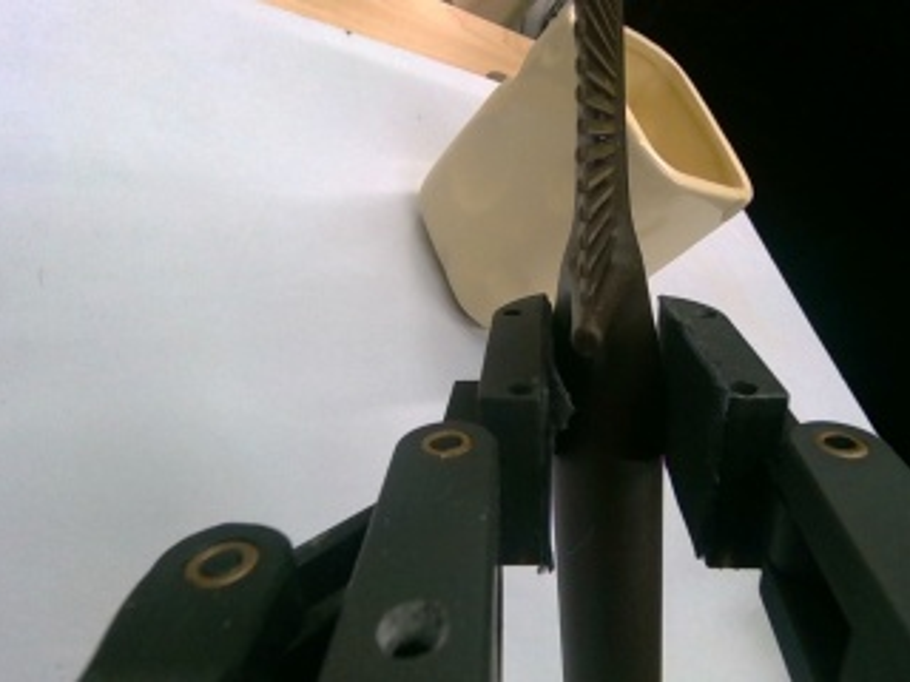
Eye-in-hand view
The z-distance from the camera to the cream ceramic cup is 24 cm.
